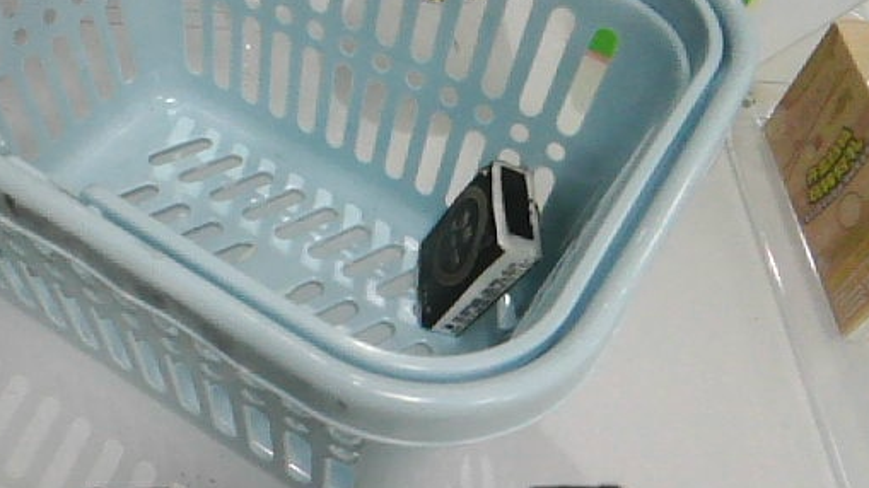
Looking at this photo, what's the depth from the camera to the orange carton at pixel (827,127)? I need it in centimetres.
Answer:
About 46.7 cm
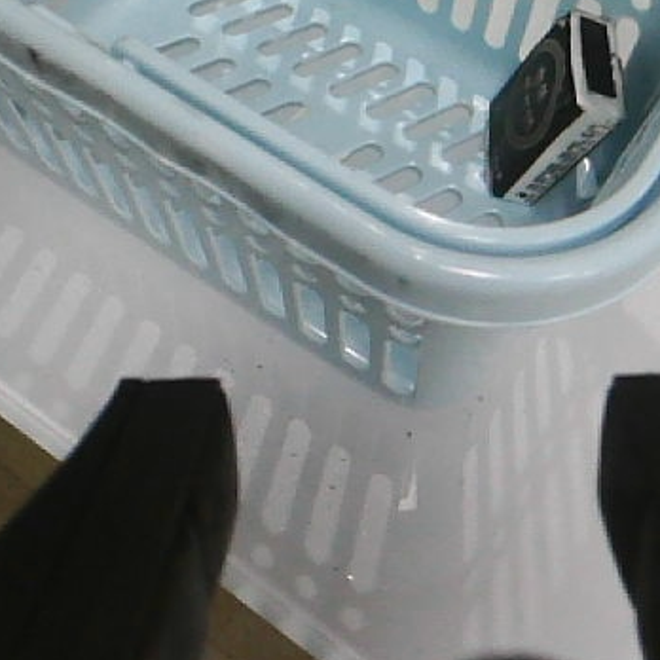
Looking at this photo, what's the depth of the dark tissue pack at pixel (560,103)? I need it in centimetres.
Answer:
About 37.5 cm
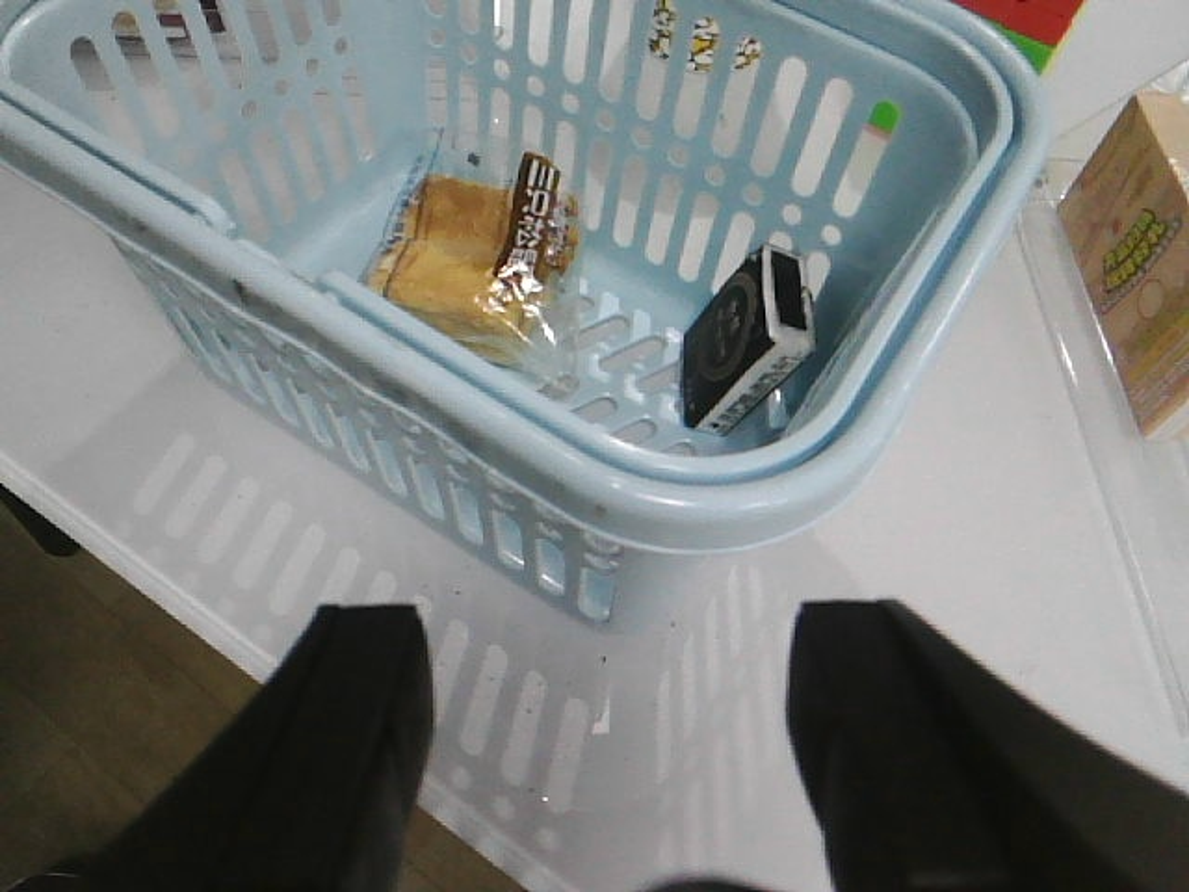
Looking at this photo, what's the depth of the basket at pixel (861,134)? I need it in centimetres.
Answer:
About 35.0 cm
